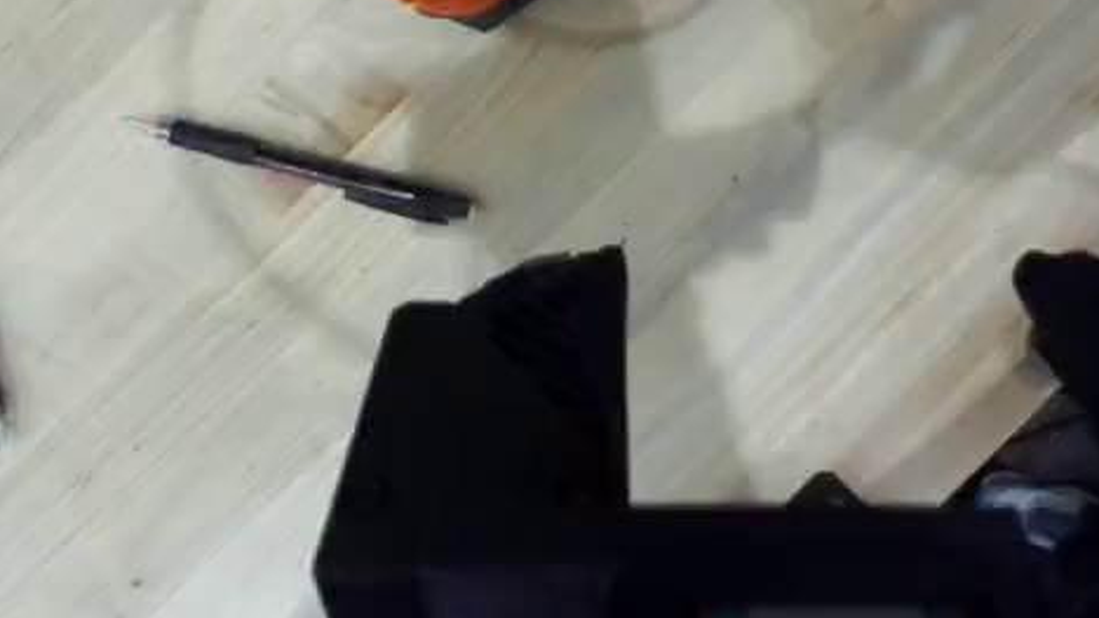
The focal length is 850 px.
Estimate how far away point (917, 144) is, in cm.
43.7
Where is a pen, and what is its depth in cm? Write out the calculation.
Position in the image: (313, 170)
Endpoints: (127, 118), (468, 216)
Size in the image = sqrt((468 - 127)^2 + (216 - 118)^2) = 355 px
True size ≈ 14.8 cm
Depth = focal length * true size / size in the image = 850 * 14.8 / 355 = 35.4 cm
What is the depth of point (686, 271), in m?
0.42
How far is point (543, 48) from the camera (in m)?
0.39
